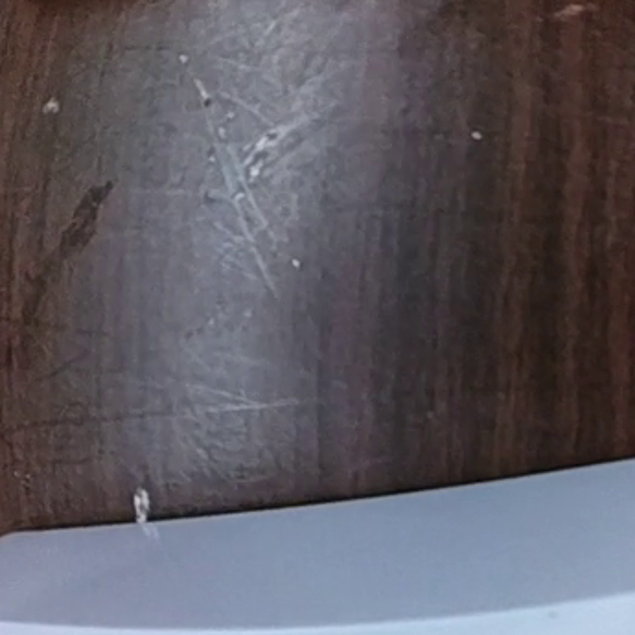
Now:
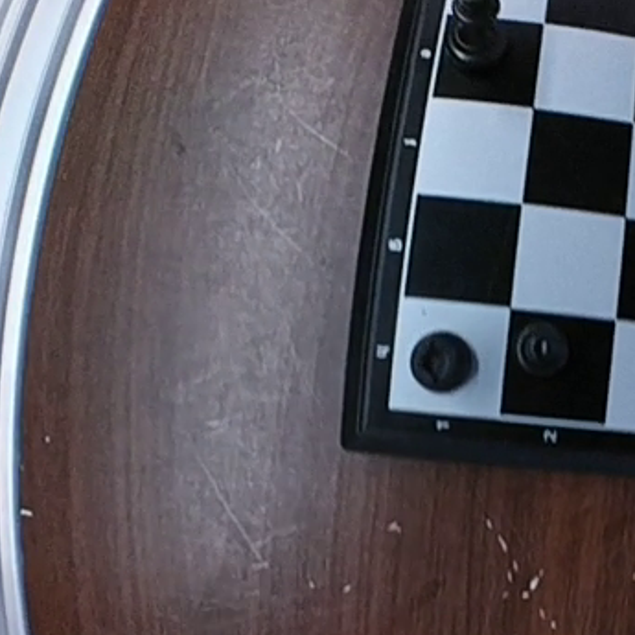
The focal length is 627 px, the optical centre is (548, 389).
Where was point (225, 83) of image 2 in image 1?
out of view
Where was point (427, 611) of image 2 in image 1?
[82, 256]
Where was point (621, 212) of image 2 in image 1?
out of view
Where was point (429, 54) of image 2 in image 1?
out of view
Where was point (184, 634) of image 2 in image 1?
out of view
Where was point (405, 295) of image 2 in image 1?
out of view
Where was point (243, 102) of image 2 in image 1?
out of view
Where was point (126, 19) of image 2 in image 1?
out of view
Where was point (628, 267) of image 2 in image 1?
out of view
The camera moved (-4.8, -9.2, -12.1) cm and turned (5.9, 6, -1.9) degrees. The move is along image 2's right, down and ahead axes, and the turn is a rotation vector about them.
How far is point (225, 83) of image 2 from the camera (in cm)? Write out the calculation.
In image 1: out of view, so can't triangulate
Depth by eye ≈ 18.3 cm
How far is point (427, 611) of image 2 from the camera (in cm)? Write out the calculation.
In image 1: (82, 256)
Lens distortion: too large to triangulate
Depth by eye ≈ 19.9 cm
